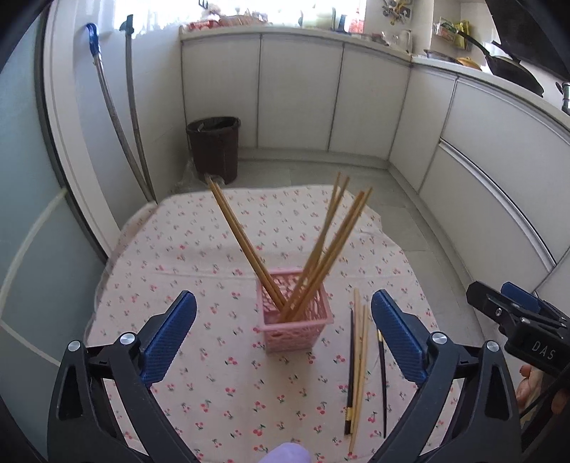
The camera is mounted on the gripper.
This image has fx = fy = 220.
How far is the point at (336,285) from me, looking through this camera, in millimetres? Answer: It's about 362mm away.
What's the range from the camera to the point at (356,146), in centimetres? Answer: 117.1cm from the camera.
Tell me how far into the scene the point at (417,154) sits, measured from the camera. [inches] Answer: Somewhere near 36.2in.
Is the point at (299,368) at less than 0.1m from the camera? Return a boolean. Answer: false
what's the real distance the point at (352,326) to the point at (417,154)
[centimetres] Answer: Somewhere around 99.6cm.
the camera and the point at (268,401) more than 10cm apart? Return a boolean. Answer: true
